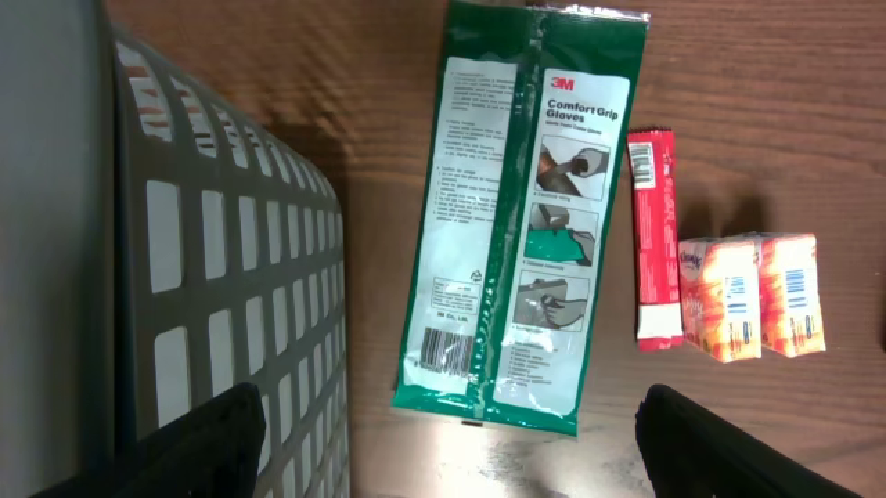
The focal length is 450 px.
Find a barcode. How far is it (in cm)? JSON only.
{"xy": [447, 346], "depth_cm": 32.7}
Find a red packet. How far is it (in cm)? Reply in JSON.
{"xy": [651, 143], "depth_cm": 31.5}
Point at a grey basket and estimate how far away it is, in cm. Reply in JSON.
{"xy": [231, 298], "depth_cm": 14.7}
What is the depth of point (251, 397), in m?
0.091
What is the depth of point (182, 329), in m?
0.116
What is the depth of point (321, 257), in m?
0.273
